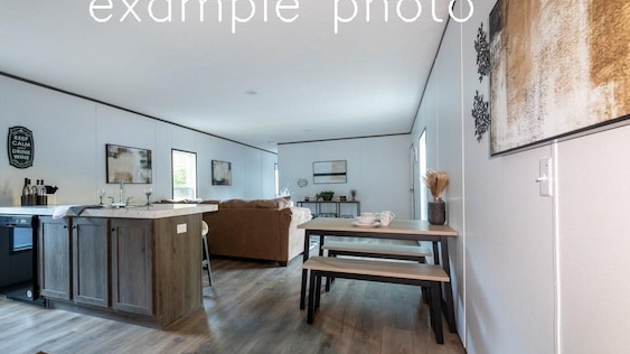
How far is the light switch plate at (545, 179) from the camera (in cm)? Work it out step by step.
Edge pixels: (544, 158), (544, 197)
Actual size ≈ 12.7 cm
Size in pixels = 197 − 158 = 39 px
Focal length ≈ 290 px
Depth = focal length × actual size ÷ size in pixels = 290 × 12.7 ÷ 39 = 94.4 cm
